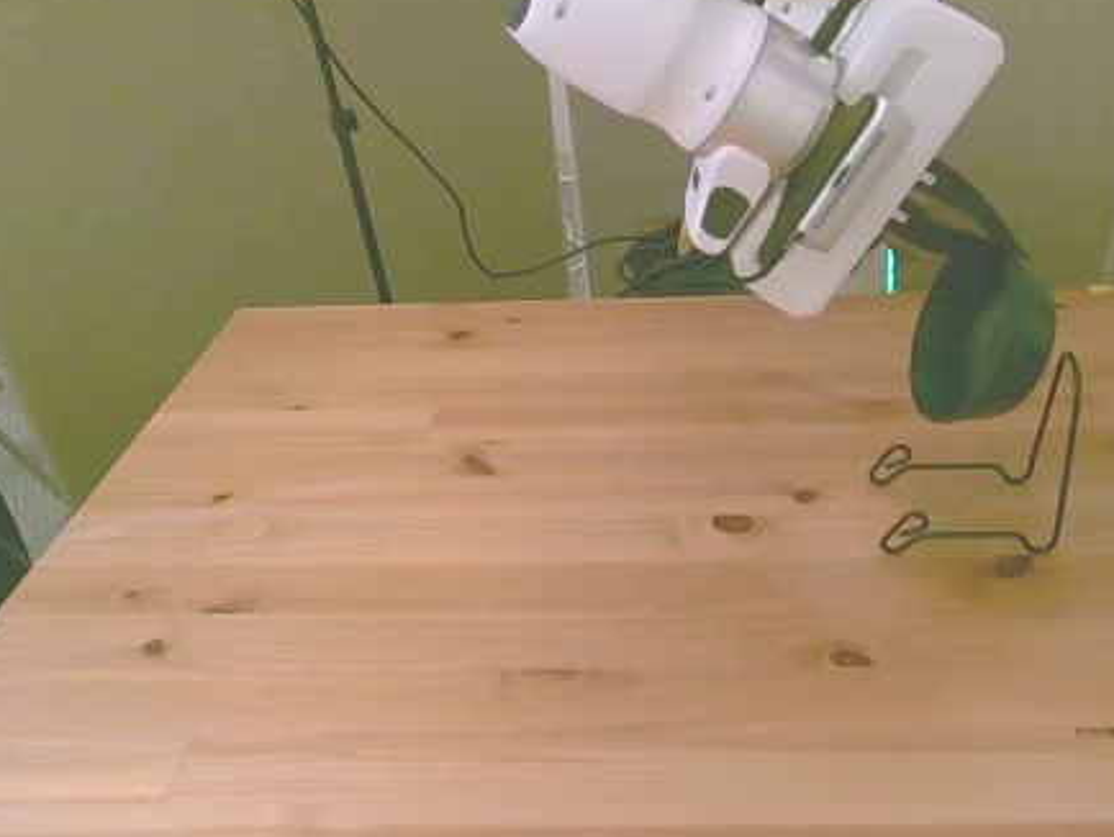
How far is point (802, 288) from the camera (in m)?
0.619
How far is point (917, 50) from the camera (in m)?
0.550
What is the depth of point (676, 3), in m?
0.509
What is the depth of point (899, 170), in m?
0.583
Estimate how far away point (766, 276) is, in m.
0.610
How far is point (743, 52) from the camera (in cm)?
52.4
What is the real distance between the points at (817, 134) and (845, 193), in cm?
4.7
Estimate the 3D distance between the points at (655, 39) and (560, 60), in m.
0.052
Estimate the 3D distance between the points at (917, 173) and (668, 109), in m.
0.156
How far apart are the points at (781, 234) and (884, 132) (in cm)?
8.3
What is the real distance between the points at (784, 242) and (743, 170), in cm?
6.6
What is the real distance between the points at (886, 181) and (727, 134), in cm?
10.5
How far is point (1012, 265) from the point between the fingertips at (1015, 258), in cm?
1.2
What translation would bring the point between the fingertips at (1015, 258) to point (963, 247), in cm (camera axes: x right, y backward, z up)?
-3.8, 1.9, 0.4
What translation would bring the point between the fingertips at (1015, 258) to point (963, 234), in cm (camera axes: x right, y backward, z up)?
-3.9, 2.3, 1.1
